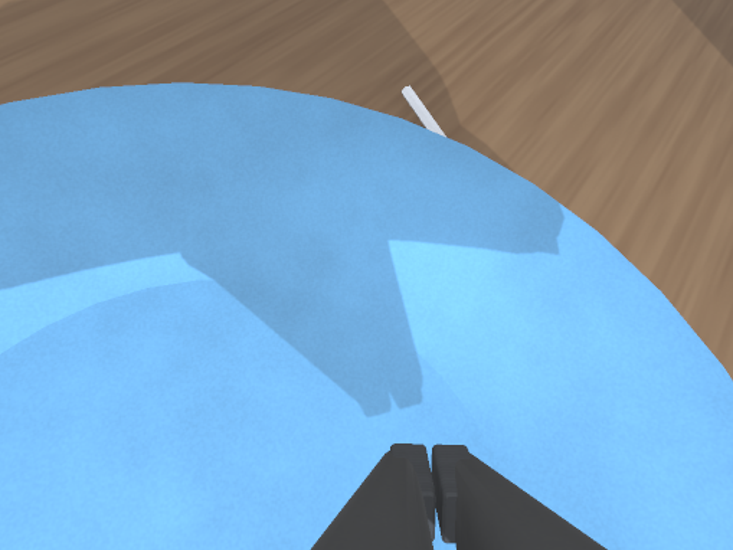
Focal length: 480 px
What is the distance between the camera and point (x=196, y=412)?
103mm.
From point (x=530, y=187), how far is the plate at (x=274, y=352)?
76mm.
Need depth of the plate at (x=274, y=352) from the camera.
113mm.
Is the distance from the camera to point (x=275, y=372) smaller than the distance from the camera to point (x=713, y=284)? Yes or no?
Yes.
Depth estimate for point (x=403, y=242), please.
124mm.
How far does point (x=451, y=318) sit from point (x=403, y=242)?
23mm.
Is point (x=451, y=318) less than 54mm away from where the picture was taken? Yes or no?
No.
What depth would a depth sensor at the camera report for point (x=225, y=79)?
164mm.
